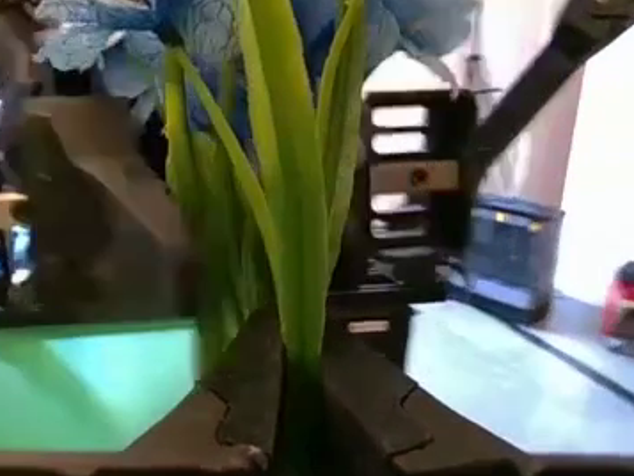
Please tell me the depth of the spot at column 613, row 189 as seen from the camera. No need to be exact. The spot at column 613, row 189 sits 114 inches from the camera.
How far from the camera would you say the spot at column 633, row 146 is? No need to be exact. The spot at column 633, row 146 has a depth from the camera of 111 inches.
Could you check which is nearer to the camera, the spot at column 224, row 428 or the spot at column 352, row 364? Between the spot at column 224, row 428 and the spot at column 352, row 364, the one that comes first in depth is the spot at column 224, row 428.
